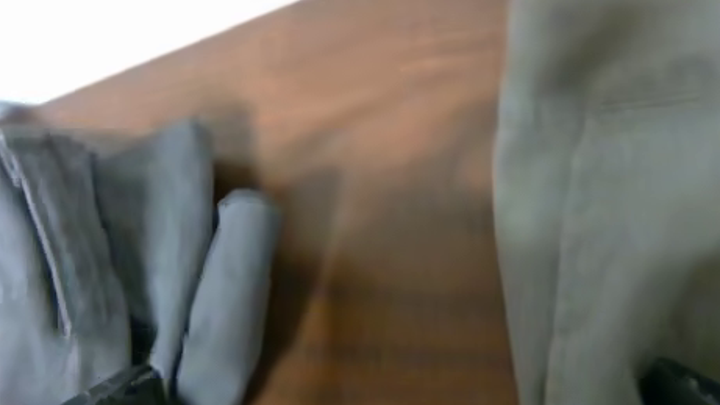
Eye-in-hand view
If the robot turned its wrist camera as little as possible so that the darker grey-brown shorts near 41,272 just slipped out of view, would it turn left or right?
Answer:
Right
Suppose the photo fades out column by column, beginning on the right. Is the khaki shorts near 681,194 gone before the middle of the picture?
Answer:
Yes
